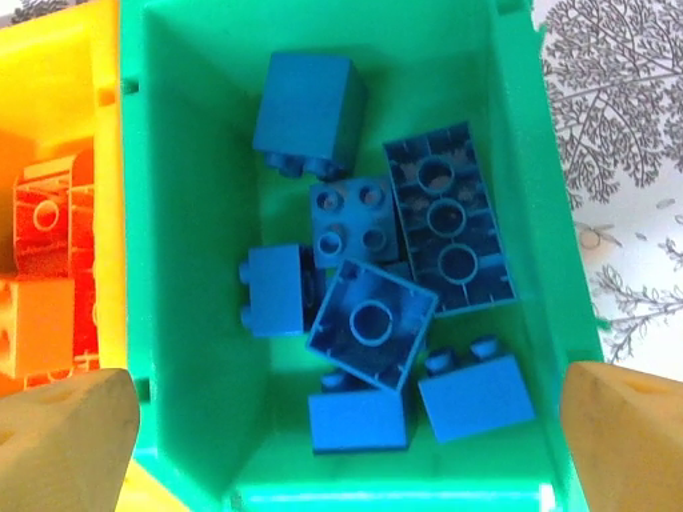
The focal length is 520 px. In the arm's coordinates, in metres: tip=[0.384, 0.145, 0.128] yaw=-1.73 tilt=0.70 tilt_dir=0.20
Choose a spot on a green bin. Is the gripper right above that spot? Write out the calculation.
Green bin: at (179, 139)
Going straight down, the gripper lands at: (415, 352)
Error right in the image: about -0.068 m
Error up in the image: about 0.068 m
Image right, in the arm's axes = (cos(yaw), sin(yaw)) = (cos(-1.73), sin(-1.73)) = (-0.159, -0.987)
Image up, in the arm's axes = (-sin(yaw), cos(yaw)) = (0.987, -0.159)
Move = error right * image right + error up * image up = -0.068 * (-0.159, -0.987) + 0.068 * (0.987, -0.159) = (0.078, 0.056) m
Goal = tip + move = (0.384, 0.145) + (0.078, 0.056) = (0.462, 0.201) m
Length of the move = sqrt(0.078^2 + 0.056^2) = 0.096 m
Lined up (within 0.02 m)? 0.096 >= 0.02, so no
